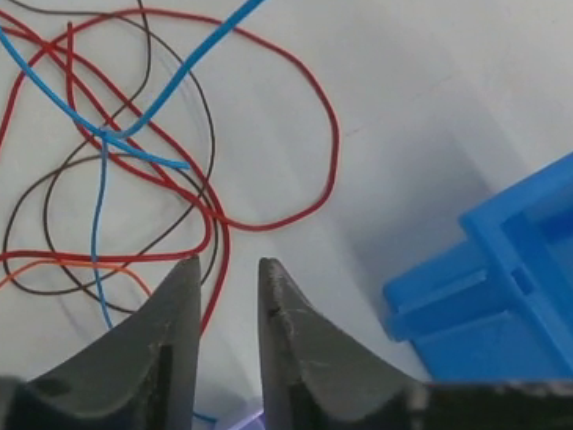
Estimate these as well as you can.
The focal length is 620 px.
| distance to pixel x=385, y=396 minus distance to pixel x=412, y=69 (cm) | -37 |
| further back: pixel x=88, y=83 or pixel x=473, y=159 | pixel x=473, y=159 |
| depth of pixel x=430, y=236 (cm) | 39 |
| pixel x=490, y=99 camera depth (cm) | 46 |
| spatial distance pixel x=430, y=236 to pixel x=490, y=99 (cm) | 13 |
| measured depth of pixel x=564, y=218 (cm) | 40 |
